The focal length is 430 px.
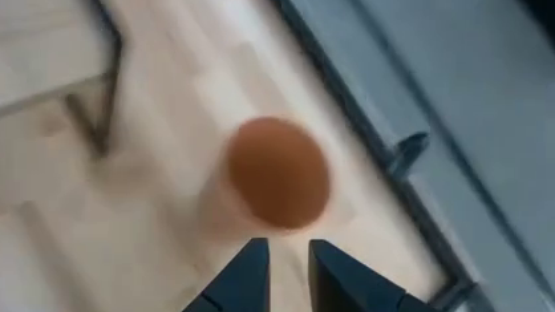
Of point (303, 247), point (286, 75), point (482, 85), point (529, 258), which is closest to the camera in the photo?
point (303, 247)

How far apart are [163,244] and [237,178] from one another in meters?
0.087

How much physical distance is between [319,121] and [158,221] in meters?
0.213

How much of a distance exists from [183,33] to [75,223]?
22.5cm

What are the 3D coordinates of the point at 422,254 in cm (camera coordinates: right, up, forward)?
(16.4, -11.1, 48.6)

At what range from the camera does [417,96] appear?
1954mm

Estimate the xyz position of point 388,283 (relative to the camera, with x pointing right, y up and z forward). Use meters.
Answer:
(0.021, -0.024, 0.080)

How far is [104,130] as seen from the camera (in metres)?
0.375

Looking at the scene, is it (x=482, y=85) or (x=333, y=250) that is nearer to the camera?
(x=333, y=250)

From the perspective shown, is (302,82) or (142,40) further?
(302,82)

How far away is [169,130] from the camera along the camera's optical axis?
410 mm

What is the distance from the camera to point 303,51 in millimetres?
515

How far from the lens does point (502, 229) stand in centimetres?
188.0

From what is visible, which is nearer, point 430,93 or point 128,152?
point 128,152

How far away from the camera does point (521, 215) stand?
77.00 inches

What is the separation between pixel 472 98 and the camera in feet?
6.867

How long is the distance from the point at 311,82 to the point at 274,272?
22.3cm

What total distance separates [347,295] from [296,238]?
35.4 centimetres

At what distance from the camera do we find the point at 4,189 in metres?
0.332

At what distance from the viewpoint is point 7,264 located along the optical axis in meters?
0.314

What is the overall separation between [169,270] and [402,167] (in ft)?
0.926

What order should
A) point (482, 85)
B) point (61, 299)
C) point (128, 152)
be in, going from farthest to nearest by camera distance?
point (482, 85)
point (128, 152)
point (61, 299)

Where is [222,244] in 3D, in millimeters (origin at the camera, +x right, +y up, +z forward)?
(-51, -81, 386)
